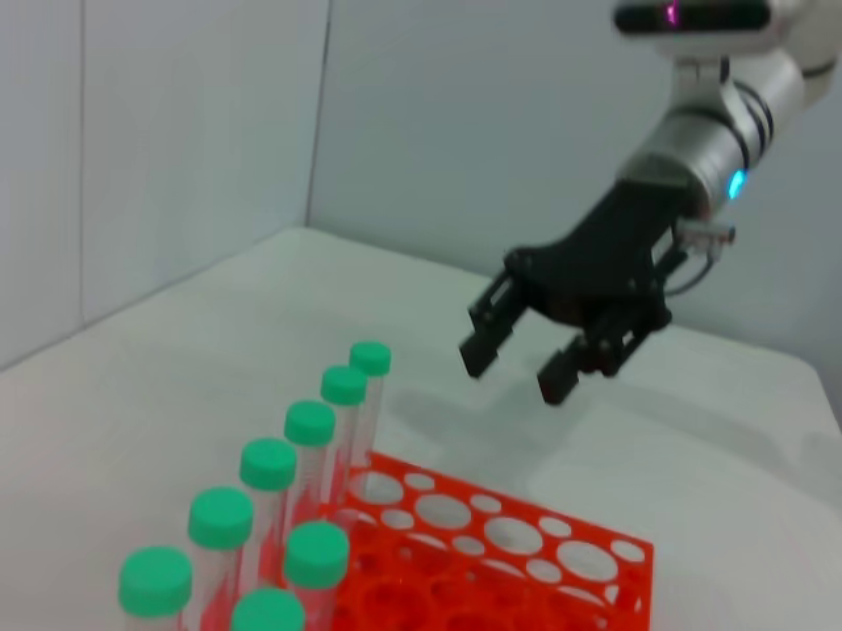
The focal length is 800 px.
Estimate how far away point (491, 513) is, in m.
0.404
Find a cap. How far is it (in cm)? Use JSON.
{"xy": [317, 544], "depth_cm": 26.4}
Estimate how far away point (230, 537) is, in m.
0.266
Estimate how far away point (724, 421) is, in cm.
67.2
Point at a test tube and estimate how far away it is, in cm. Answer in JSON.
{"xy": [155, 577], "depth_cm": 23.5}
